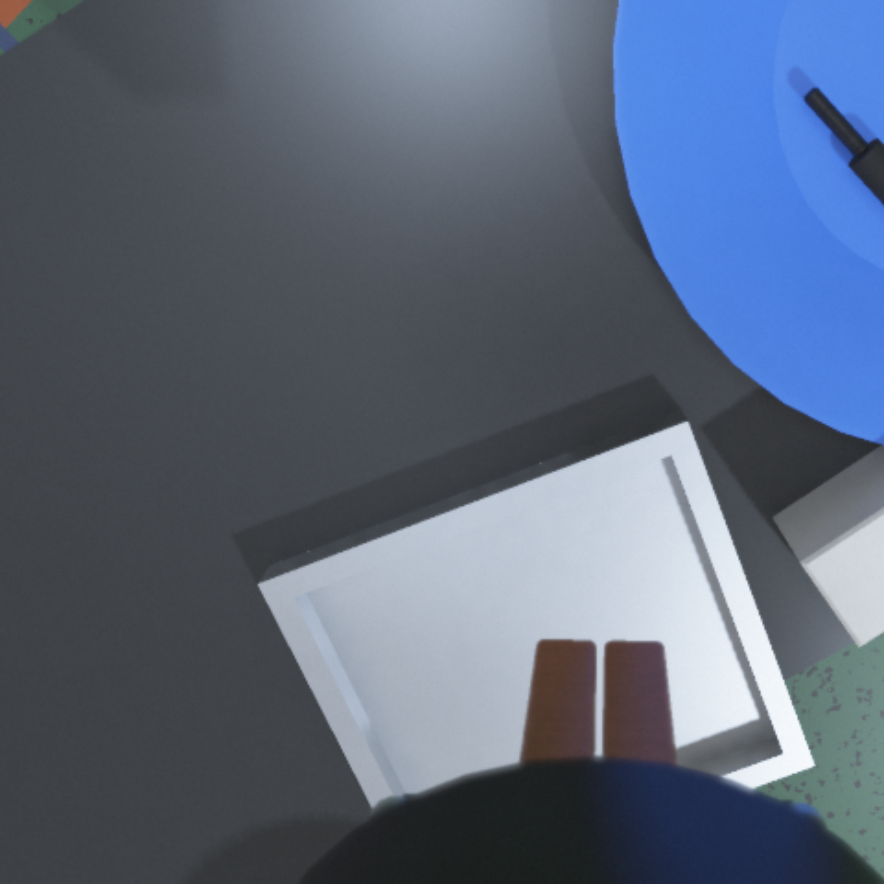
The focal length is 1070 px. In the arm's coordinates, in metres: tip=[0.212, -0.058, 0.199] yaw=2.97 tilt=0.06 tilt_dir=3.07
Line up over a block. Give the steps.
Block: at (877, 542)
Where the gripper would land: (576, 486)
Offset right in the image: about 0.065 m
Offset up in the image: about -0.007 m
Image right, in the arm's axes = (cos(yaw), sin(yaw)) = (cos(2.97), sin(2.97)) = (-0.985, 0.171)
Image up, in the arm's axes = (-sin(yaw), cos(yaw)) = (-0.171, -0.985)
Move = offset right * image right + offset up * image up = 0.065 * (-0.985, 0.171) + (-0.007) * (-0.171, -0.985) = (-0.063, 0.018) m
Target = tip + move = (0.212, -0.058) + (-0.063, 0.018) = (0.149, -0.040) m
Distance to move = sqrt((-0.063)^2 + 0.018^2) = 0.066 m
Lined up before the move (within 0.02 m)? 0.066 >= 0.02, so no
